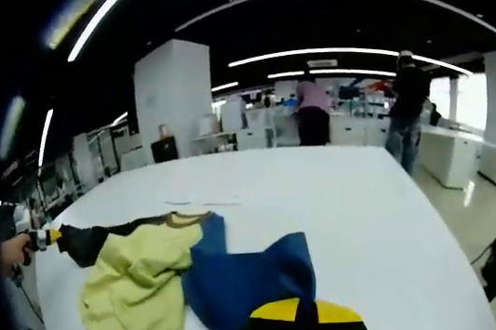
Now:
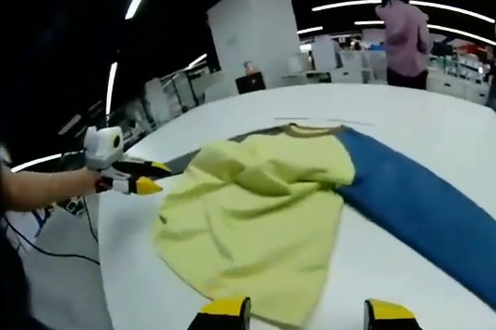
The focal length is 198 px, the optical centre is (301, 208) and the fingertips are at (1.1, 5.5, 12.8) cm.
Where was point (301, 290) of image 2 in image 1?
out of view
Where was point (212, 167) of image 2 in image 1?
[112, 261]
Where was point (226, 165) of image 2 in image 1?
[120, 261]
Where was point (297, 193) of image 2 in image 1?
[159, 284]
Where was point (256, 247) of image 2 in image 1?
[140, 325]
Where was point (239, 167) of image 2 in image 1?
[128, 263]
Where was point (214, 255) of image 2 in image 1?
out of view
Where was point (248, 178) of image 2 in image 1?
[133, 272]
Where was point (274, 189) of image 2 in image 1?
[147, 282]
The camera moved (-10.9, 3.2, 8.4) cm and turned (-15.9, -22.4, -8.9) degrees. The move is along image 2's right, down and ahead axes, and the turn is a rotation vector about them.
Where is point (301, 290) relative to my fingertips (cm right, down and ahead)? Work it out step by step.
Same point in image 1: out of view, so can't triangulate
Estimated depth ~ 14.3 cm
Right of the camera ~ 0.0 cm
Down from the camera ~ 6.4 cm
Offset = (right, down, depth) - fingertips = (0.0, 6.4, 14.3) - (1.1, 5.5, 12.8) = (-1.1, 0.9, 1.5) cm
Between the fingers? no
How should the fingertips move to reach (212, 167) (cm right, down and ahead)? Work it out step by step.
Same point in image 1: (112, 261)
Lens distortion: too large to triangulate
Estimated depth ~ 29.2 cm
Right of the camera ~ -14.5 cm
Down from the camera ~ -6.6 cm
Offset = (right, down, depth) - fingertips = (-14.5, -6.6, 29.2) - (1.1, 5.5, 12.8) = (-15.6, -12.1, 16.4) cm
Between the fingers? no
